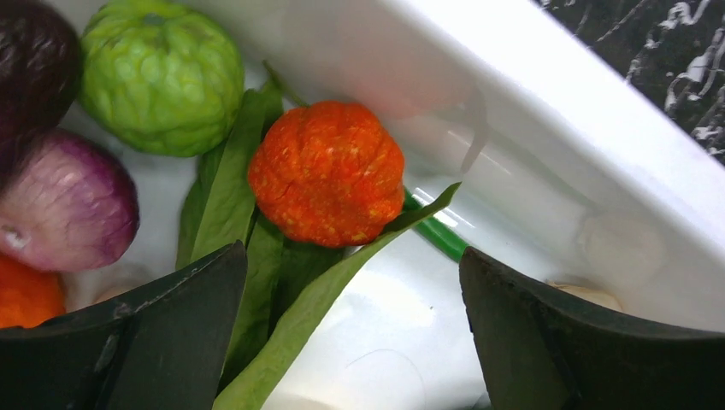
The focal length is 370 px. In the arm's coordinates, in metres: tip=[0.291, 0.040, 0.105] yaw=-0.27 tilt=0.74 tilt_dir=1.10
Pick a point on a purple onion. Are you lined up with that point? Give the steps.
Purple onion: pixel (68, 200)
Spot straight below the gripper: (339, 235)
Error right in the image ≈ -0.118 m
Error up in the image ≈ 0.020 m
Image right, in the arm's axes = (cos(yaw), sin(yaw)) = (cos(-0.27), sin(-0.27)) = (0.964, -0.267)
Image up, in the arm's axes = (-sin(yaw), cos(yaw)) = (0.267, 0.964)
Move = error right · image right + error up · image up = -0.118 · (0.964, -0.267) + 0.020 · (0.267, 0.964) = (-0.108, 0.051) m
Goal = tip + move = (0.291, 0.040) + (-0.108, 0.051) = (0.183, 0.091) m
Distance to move = √((-0.108)² + 0.051²) = 0.119 m
Lined up (within 0.02 m)? 0.119 ≥ 0.02, so no
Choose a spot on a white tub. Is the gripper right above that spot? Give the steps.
White tub: pixel (590, 201)
Spot straight below the gripper: (339, 235)
Error right in the image ≈ 0.088 m
Error up in the image ≈ 0.023 m
Image right, in the arm's axes = (cos(yaw), sin(yaw)) = (cos(-0.27), sin(-0.27)) = (0.964, -0.267)
Image up, in the arm's axes = (-sin(yaw), cos(yaw)) = (0.267, 0.964)
Move = error right · image right + error up · image up = 0.088 · (0.964, -0.267) + 0.023 · (0.267, 0.964) = (0.091, -0.001) m
Goal = tip + move = (0.291, 0.040) + (0.091, -0.001) = (0.382, 0.039) m
Distance to move = √(0.091² + (-0.001)²) = 0.091 m
Lined up (within 0.02 m)? 0.091 ≥ 0.02, so no
